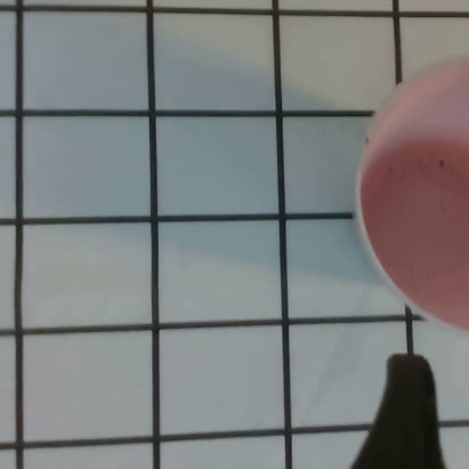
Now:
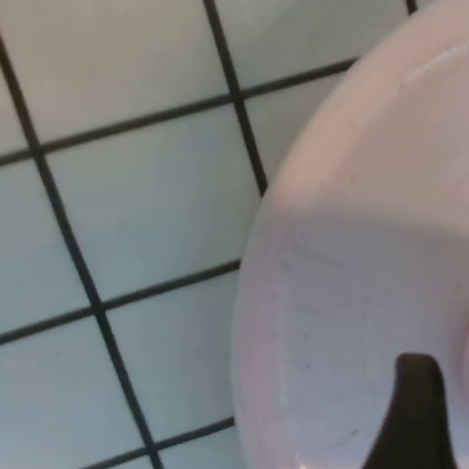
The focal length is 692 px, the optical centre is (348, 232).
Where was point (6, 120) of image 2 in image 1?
out of view
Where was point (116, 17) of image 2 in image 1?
out of view
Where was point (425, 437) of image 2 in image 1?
on the gripper
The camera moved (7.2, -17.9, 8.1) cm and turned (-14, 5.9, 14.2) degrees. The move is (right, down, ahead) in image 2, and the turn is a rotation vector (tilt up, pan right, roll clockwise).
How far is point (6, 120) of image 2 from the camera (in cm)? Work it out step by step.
Match in image 1: out of view, so can't triangulate
Estimated depth ≈ 17.4 cm
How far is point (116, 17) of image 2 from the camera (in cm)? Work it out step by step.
Match in image 1: out of view, so can't triangulate
Estimated depth ≈ 17.6 cm
